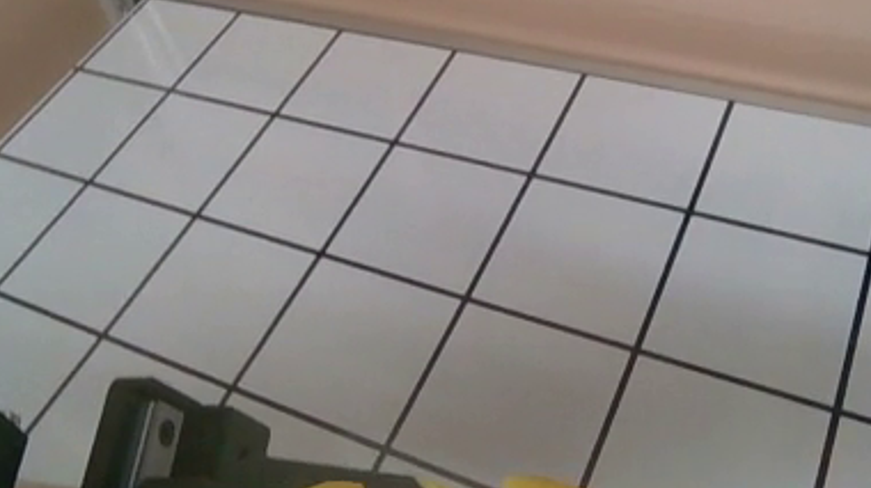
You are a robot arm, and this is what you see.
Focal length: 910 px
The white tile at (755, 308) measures 9 cm across.
